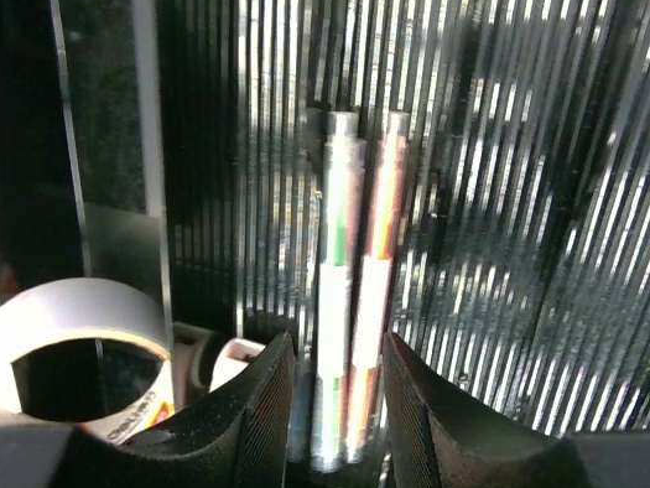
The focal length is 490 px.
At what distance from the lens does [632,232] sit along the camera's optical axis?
0.150 metres

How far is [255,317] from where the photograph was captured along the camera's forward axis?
0.701 feet

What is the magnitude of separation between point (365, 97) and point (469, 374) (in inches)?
4.33

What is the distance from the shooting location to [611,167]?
0.480 feet

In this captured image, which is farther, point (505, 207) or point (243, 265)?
point (243, 265)

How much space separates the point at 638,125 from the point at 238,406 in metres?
0.137

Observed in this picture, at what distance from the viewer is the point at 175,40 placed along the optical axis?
0.185 metres

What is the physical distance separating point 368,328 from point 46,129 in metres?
0.157

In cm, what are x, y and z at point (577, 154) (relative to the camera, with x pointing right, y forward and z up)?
(7.8, 14.8, 2.8)

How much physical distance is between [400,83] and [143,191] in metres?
0.123

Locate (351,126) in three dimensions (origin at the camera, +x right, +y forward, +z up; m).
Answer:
(0.009, 0.169, 0.040)

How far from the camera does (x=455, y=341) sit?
18.2cm

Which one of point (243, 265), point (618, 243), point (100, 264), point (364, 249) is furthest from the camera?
point (100, 264)

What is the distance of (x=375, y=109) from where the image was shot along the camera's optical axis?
166mm

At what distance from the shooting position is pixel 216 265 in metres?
0.213

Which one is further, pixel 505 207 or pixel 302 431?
pixel 302 431

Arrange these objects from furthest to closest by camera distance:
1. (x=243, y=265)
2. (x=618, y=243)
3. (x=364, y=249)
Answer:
(x=243, y=265)
(x=364, y=249)
(x=618, y=243)

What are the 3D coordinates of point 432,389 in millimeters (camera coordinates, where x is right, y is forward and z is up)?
(22, 95, -29)

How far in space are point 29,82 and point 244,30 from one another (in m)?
0.090

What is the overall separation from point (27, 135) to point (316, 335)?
0.464 feet

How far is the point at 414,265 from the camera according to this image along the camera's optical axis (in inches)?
7.04

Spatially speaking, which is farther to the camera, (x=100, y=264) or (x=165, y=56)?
(x=100, y=264)

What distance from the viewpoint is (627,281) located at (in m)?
0.154
